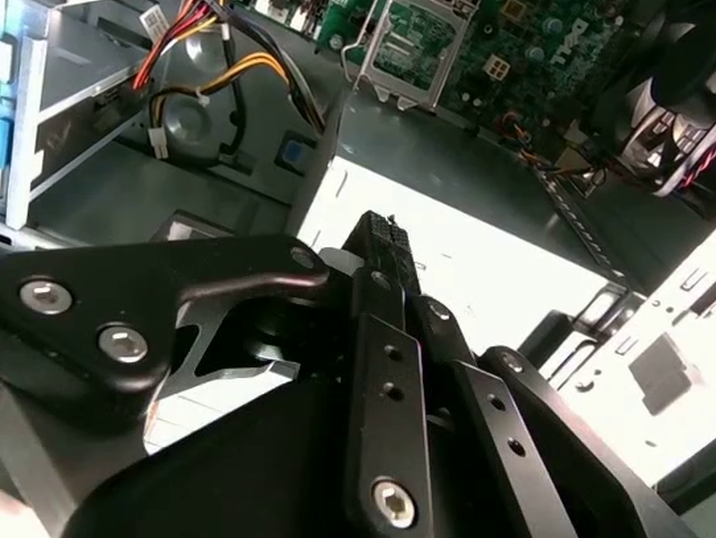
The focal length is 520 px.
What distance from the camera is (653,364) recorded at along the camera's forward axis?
307 mm

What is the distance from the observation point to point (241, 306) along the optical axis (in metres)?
0.108

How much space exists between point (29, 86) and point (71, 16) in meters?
0.153

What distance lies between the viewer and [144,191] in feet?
1.042

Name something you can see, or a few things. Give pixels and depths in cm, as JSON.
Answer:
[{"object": "socket", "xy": [408, 38], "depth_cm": 29.7}]

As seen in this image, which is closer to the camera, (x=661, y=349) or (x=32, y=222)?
(x=32, y=222)

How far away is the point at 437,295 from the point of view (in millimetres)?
229

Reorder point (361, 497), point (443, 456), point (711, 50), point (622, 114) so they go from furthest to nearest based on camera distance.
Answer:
1. point (622, 114)
2. point (711, 50)
3. point (443, 456)
4. point (361, 497)

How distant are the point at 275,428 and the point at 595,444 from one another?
0.206 feet

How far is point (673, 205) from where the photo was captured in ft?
0.750

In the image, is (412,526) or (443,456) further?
(443,456)

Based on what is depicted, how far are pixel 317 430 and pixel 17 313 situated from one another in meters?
0.045

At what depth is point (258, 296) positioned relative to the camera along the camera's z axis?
0.107 m

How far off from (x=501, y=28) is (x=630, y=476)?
0.270 metres

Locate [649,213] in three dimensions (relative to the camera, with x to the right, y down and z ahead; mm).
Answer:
(135, -26, 244)

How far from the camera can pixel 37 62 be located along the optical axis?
17.6cm

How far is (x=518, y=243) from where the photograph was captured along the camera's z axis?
0.216m

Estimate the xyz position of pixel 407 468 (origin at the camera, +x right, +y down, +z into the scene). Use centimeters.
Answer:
(0.7, 2.7, 6.9)
